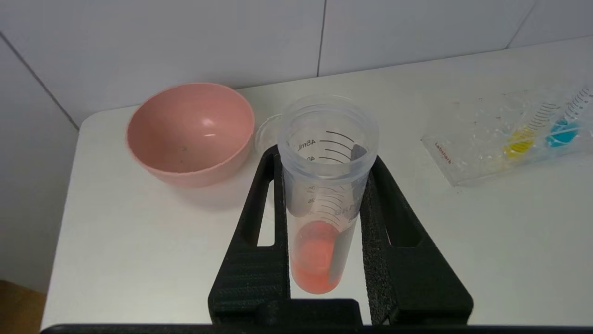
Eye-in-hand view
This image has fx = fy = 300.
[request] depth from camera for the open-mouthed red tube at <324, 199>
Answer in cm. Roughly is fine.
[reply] Maybe 11 cm.
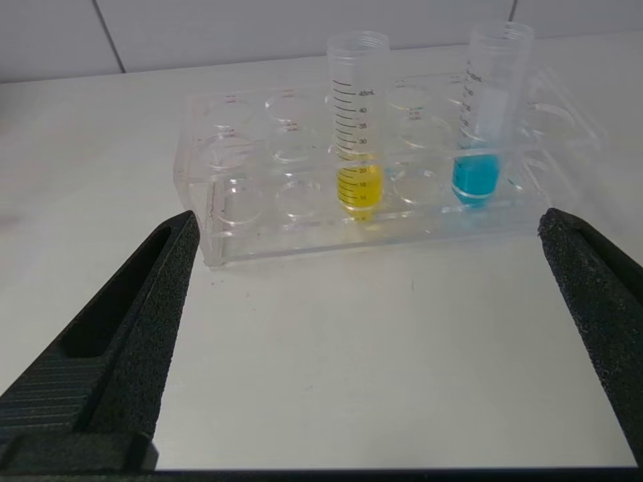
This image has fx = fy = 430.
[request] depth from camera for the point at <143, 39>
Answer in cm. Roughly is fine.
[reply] Maybe 42 cm.
